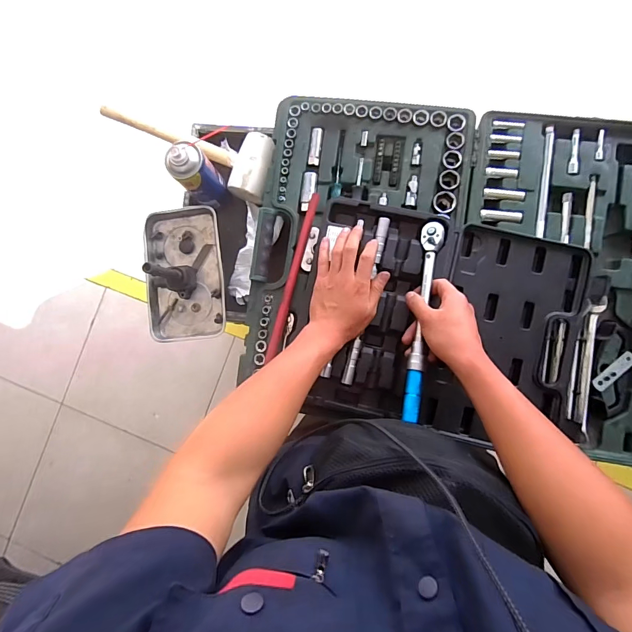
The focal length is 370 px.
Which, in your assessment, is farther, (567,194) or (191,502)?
(567,194)

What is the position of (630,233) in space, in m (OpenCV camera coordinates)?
(0.502, -0.132, 0.596)

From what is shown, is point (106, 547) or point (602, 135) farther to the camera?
point (602, 135)

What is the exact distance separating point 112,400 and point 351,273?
1.391 m

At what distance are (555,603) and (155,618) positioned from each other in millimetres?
253

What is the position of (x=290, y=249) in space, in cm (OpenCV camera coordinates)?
(-4.3, -11.4, 63.3)

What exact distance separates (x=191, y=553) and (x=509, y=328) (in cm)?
51.0

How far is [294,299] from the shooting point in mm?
632

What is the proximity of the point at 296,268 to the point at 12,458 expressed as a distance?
1.670 meters

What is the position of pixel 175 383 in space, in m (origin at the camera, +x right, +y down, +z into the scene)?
(-0.552, 0.267, 1.467)

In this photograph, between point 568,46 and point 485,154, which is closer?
point 485,154

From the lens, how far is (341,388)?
58.9cm

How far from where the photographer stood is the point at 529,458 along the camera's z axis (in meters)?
0.382

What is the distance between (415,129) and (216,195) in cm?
36.8

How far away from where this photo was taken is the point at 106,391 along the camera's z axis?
1540mm

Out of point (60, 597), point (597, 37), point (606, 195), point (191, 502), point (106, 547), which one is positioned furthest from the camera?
point (597, 37)

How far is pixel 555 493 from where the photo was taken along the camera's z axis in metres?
0.354

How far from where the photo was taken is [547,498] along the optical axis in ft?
1.175

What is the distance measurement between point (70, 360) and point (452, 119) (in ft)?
5.466

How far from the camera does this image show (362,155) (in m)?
0.638

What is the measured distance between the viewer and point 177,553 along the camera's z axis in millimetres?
266

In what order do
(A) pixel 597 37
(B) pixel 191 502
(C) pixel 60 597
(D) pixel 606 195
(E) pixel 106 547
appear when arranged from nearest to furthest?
(C) pixel 60 597 < (E) pixel 106 547 < (B) pixel 191 502 < (D) pixel 606 195 < (A) pixel 597 37

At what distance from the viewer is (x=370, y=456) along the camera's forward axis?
0.388 m
